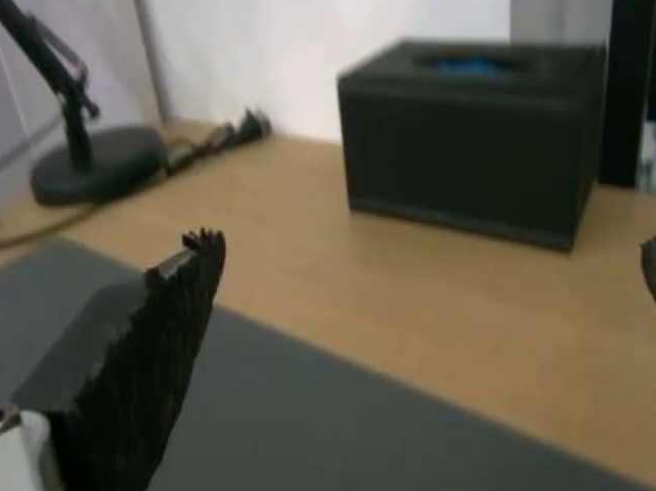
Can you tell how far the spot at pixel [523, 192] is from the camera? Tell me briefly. Looks like 347 millimetres.
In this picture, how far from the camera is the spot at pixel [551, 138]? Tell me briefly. I'd say 322 millimetres.
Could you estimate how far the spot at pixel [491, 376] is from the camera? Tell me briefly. Looks like 268 millimetres.
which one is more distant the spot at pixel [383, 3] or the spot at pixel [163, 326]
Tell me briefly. The spot at pixel [383, 3] is further.
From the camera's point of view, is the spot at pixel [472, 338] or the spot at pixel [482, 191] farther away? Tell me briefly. I think the spot at pixel [482, 191].
